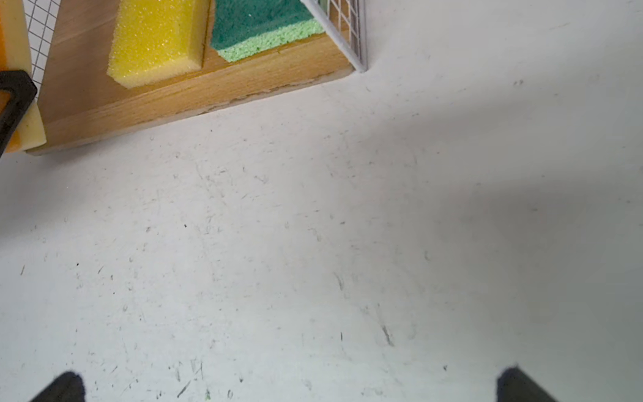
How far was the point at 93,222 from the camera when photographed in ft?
0.970

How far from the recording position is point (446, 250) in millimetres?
193

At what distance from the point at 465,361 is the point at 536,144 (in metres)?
0.091

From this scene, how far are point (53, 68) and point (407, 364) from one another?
0.356m

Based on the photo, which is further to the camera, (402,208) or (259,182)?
(259,182)

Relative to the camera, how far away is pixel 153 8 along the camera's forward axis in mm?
264

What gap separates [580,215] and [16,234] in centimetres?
39.7

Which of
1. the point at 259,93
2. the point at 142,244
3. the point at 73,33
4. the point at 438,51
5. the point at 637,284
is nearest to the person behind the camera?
the point at 637,284

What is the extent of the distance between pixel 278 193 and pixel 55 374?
7.86 inches

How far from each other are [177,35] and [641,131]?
0.791 feet

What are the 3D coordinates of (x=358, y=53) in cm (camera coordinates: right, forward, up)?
(2.0, 22.2, 7.7)

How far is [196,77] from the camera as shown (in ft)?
0.853

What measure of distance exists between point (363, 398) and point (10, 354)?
27.6 centimetres

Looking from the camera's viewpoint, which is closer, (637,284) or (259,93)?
(637,284)

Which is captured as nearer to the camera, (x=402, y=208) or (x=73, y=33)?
(x=402, y=208)

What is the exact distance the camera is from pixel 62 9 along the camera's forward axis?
0.356 meters

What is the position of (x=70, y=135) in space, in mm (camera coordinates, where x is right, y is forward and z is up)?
(-196, 304, 48)

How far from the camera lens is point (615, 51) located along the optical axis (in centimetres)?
17.8

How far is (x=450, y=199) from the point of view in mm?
196

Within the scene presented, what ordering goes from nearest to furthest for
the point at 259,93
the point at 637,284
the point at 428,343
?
the point at 637,284 → the point at 428,343 → the point at 259,93

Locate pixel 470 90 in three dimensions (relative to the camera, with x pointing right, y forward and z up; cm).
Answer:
(7.1, 20.0, 5.1)

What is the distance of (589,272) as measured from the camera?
17.0 cm

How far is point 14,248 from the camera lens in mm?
332
